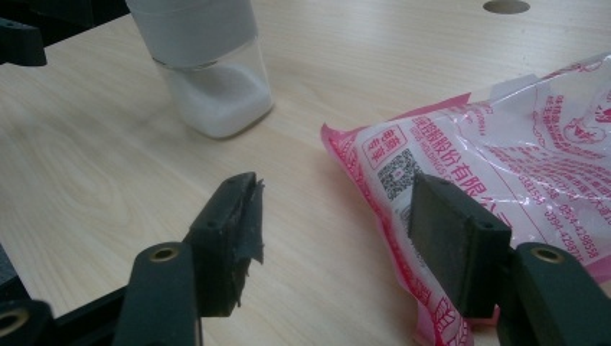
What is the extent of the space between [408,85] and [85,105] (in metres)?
0.338

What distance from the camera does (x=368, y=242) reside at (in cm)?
17.9

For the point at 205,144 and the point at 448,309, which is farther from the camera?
the point at 205,144

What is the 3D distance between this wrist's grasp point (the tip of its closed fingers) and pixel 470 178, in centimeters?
6.5

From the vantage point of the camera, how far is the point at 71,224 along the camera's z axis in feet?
0.717

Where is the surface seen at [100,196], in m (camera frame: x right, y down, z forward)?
(-0.154, 0.018, 0.235)

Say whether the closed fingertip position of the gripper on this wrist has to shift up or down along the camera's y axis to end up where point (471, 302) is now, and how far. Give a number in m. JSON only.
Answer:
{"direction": "down", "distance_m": 0.023}

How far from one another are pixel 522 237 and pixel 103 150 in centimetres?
30.9

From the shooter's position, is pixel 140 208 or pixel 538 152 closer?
pixel 538 152

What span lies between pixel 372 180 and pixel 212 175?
0.124m

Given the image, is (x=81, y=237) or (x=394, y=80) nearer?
(x=81, y=237)

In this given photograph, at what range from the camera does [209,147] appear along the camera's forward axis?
259 millimetres

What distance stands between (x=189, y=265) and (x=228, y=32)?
0.190 m

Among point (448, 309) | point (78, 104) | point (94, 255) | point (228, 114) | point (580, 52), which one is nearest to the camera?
point (448, 309)

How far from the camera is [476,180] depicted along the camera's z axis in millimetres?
131

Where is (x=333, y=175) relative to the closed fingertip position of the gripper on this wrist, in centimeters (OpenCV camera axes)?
(1.1, -0.5, 10.8)

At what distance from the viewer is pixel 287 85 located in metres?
0.314

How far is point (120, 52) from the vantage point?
0.435 meters

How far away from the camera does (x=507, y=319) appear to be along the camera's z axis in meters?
0.065

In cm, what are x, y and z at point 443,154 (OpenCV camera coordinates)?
(6.4, -0.8, 14.4)

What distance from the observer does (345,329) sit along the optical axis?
148mm

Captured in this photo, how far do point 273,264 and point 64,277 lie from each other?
12.9 centimetres

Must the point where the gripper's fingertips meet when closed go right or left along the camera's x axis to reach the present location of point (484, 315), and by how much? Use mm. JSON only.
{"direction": "right", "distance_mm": 32}

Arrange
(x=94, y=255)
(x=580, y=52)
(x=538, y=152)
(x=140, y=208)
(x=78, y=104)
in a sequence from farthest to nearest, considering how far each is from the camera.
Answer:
(x=78, y=104), (x=580, y=52), (x=140, y=208), (x=94, y=255), (x=538, y=152)

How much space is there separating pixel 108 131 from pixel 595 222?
349 millimetres

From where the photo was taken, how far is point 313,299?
16.1 centimetres

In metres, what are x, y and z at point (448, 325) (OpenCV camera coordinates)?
(0.056, 0.059, 0.121)
